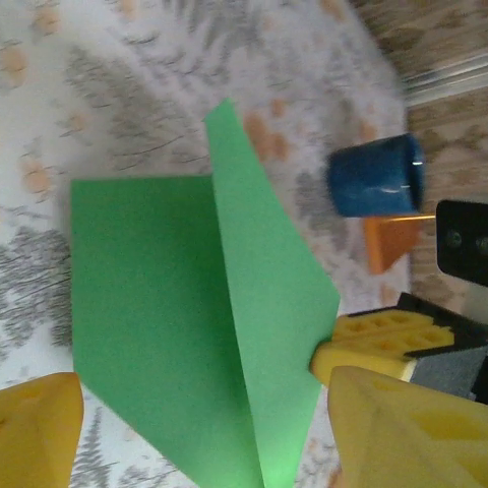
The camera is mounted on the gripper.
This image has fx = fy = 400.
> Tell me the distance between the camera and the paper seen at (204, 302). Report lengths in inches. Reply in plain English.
The paper seen at (204, 302) has a depth from the camera of 7.6 inches.
